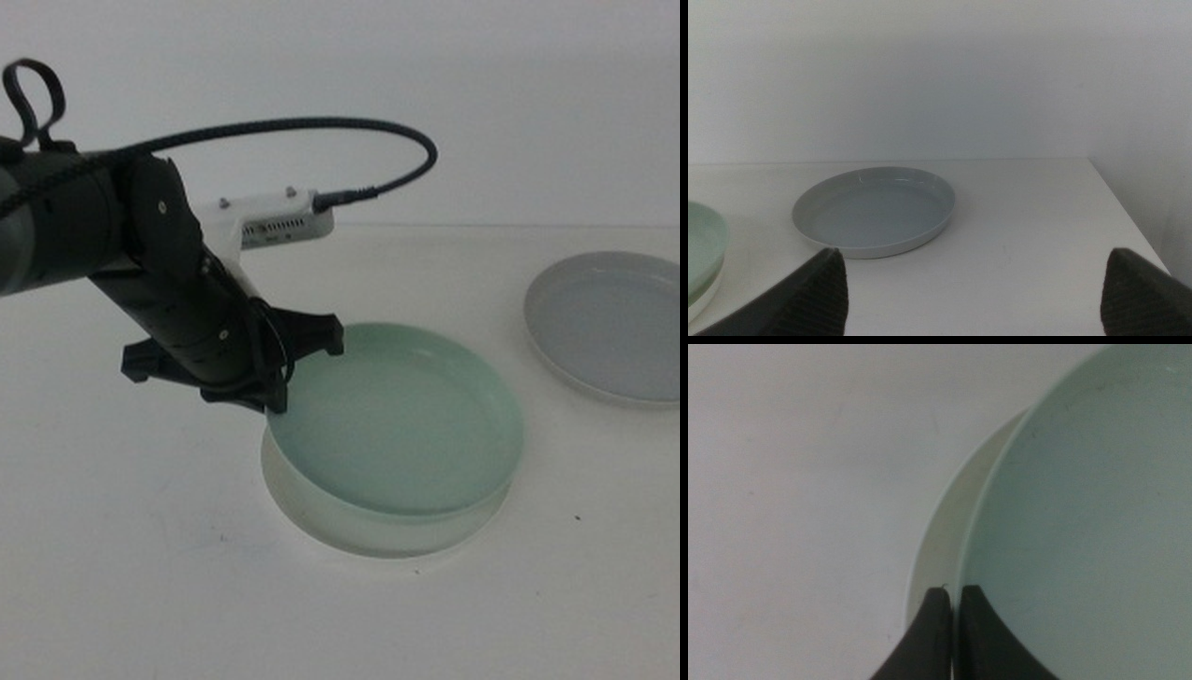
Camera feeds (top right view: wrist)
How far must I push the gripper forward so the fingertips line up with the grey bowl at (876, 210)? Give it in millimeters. 362 millimeters
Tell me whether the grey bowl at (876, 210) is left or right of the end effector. left
